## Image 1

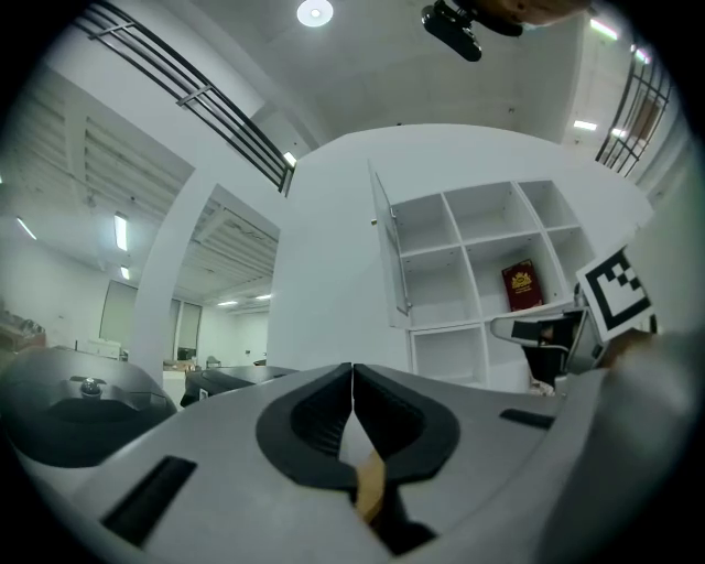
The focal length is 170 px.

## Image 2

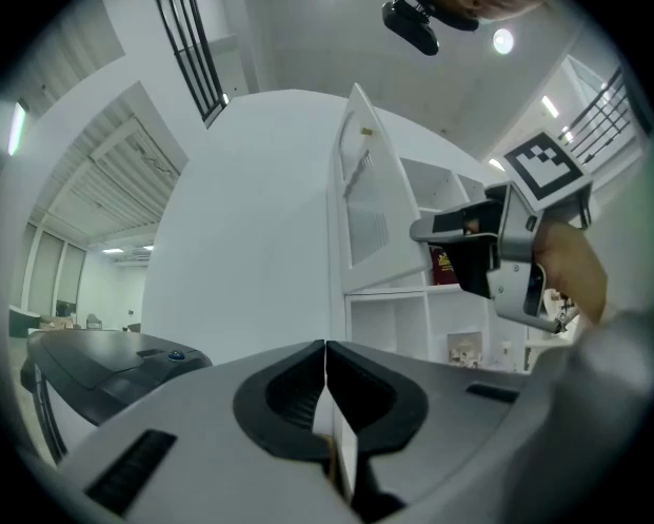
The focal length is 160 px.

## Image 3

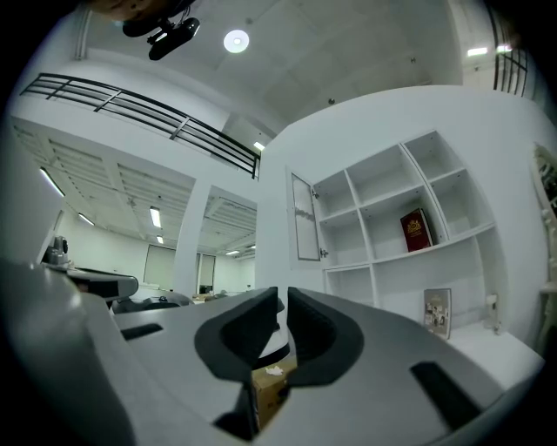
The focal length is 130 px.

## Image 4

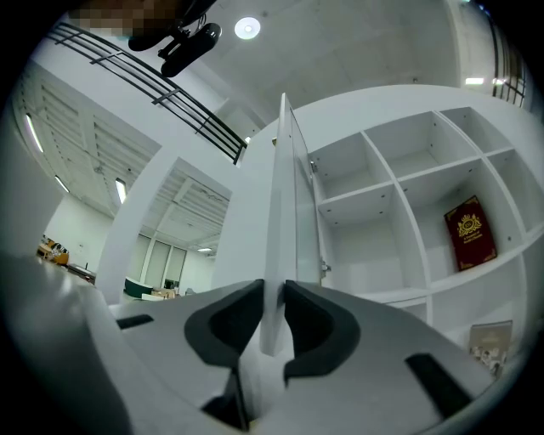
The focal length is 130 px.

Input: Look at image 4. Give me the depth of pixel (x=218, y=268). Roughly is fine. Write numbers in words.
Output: one hundred fifteen centimetres
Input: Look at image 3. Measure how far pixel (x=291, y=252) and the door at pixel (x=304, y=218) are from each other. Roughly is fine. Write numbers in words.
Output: twenty-six centimetres
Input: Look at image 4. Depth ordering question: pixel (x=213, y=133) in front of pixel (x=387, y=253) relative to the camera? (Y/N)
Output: N
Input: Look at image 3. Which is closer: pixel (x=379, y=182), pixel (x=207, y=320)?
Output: pixel (x=207, y=320)
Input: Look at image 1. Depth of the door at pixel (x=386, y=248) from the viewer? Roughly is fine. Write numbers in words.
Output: forty-five centimetres
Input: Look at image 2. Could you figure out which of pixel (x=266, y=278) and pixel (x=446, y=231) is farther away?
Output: pixel (x=266, y=278)
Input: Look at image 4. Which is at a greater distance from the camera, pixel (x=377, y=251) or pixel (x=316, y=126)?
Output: pixel (x=316, y=126)
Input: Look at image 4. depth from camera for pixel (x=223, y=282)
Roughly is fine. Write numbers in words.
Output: one hundred two centimetres
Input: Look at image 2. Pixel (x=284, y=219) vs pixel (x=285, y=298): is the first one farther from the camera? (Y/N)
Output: Y
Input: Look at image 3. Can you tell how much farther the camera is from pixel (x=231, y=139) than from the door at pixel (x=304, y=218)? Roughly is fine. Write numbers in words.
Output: one hundred sixty-five centimetres
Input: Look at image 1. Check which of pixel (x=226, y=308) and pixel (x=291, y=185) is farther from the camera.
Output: pixel (x=226, y=308)
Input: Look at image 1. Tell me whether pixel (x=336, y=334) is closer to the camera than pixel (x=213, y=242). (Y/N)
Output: Y
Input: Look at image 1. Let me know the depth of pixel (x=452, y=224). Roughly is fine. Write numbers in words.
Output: sixty-nine centimetres
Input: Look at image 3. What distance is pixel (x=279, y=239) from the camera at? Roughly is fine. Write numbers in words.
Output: one hundred fifty-five centimetres
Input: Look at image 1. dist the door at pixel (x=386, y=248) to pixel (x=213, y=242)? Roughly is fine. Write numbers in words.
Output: two hundred seventy centimetres
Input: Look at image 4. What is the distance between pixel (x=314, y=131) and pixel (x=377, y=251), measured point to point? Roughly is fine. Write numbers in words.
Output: one hundred twenty centimetres
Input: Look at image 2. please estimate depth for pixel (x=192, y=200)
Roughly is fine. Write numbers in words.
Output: eighty-three centimetres
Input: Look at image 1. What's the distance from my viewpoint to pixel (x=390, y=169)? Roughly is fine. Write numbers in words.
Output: one hundred twenty-nine centimetres
